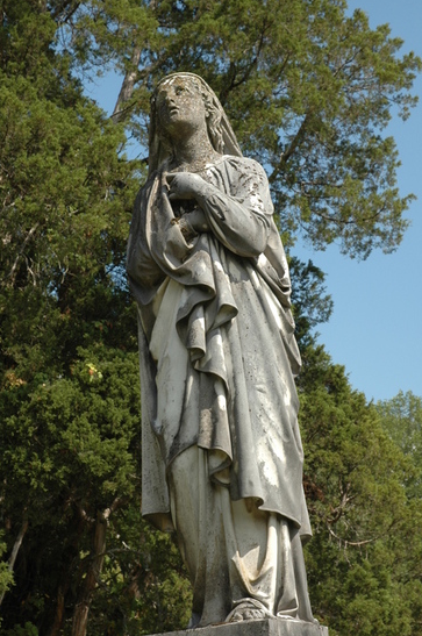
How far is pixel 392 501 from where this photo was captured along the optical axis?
13.3m

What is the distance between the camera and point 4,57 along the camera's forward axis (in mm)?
13589

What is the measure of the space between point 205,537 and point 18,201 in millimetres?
7857

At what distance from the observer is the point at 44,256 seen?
38.8 ft

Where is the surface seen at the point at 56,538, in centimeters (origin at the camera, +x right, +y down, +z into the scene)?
(-183, 261, 1317)

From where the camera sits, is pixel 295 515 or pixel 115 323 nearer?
pixel 295 515

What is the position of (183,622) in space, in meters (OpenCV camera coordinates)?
(-0.29, 3.18, 11.64)

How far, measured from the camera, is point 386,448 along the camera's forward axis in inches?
544

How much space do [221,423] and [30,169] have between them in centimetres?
793

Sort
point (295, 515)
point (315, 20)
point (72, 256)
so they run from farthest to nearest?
point (315, 20) → point (72, 256) → point (295, 515)

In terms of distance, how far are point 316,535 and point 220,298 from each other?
945 cm

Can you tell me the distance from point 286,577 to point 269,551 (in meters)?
0.12

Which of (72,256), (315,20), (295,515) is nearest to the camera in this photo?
(295,515)

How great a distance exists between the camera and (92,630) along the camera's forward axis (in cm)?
1378

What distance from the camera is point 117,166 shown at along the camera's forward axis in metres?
12.6

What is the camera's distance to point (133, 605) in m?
12.2

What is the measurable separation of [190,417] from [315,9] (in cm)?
1189

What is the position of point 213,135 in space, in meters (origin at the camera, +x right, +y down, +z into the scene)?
(0.01, -0.81, 4.89)

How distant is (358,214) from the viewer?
14994 mm

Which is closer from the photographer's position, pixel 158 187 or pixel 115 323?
pixel 158 187

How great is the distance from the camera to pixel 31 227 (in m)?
11.6

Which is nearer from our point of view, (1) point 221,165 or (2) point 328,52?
(1) point 221,165

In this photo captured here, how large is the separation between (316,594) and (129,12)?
24.4 ft
